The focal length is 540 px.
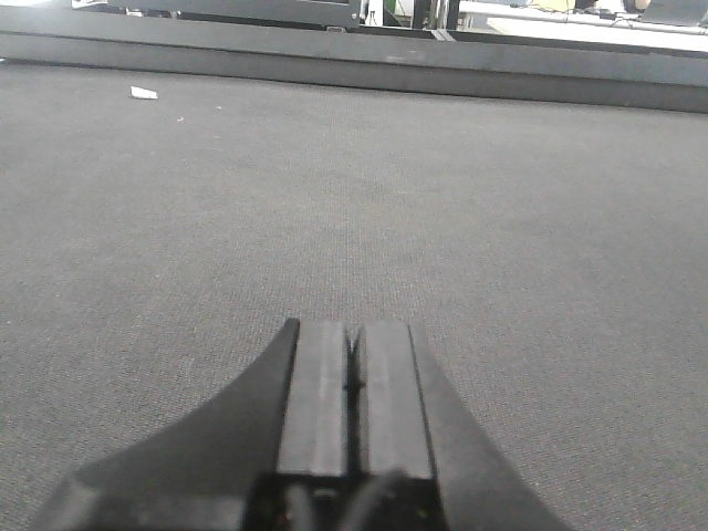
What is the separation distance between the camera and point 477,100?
901 mm

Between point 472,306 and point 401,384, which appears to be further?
point 472,306

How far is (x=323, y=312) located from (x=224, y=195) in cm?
19.1

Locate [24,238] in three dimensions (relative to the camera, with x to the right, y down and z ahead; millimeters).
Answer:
(-229, -2, 398)

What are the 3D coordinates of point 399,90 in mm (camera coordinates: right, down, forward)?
(96, -247, 892)

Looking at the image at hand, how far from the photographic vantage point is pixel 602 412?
0.282m

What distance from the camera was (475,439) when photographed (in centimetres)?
8.0

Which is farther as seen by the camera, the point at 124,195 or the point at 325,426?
the point at 124,195

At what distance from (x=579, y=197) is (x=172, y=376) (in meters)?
0.433

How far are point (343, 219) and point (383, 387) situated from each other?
1.219ft

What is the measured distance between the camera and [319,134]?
2.176ft

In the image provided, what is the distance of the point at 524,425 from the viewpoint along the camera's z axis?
270 millimetres

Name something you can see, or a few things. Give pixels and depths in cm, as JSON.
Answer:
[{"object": "small white scrap", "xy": [144, 92], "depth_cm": 75.5}, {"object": "conveyor", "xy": [354, 188], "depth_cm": 52.4}]

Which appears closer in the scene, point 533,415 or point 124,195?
point 533,415

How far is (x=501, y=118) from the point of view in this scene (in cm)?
80.1

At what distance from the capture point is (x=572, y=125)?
2.574ft

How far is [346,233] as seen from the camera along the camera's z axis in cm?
43.9

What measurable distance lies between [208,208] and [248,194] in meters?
0.045
